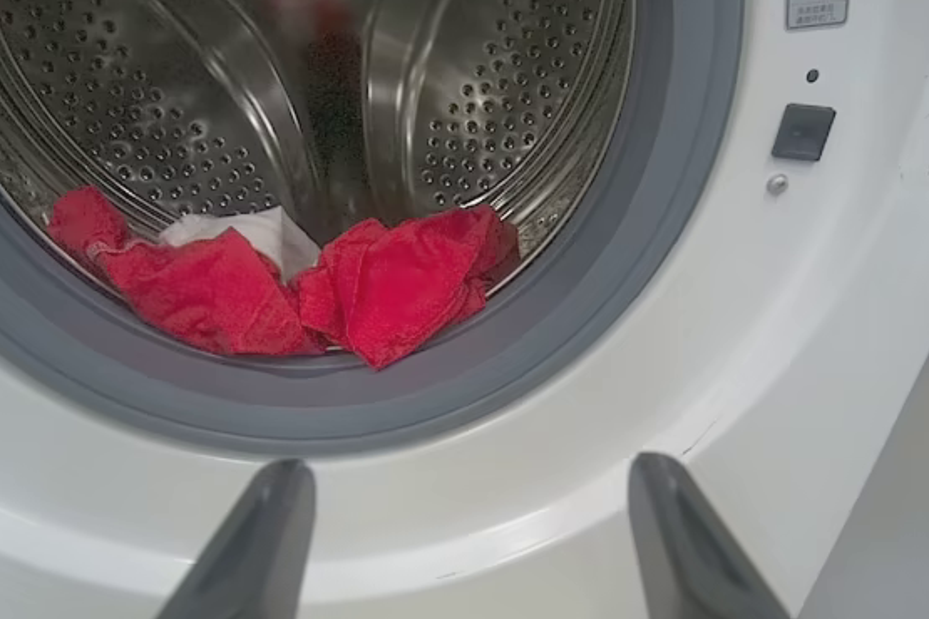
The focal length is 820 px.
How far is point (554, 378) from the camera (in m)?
0.39
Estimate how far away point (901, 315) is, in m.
0.37
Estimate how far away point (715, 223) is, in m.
0.35
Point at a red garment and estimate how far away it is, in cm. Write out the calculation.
Location: (397, 283)
Edges: (314, 330), (497, 219)
Span in the image = √((497 − 314)² + (330 − 219)²) = 214 px
Real span ≈ 11.2 cm
Depth = focal length × real span / span in the image = 820 × 11.2 / 214 = 42.9 cm
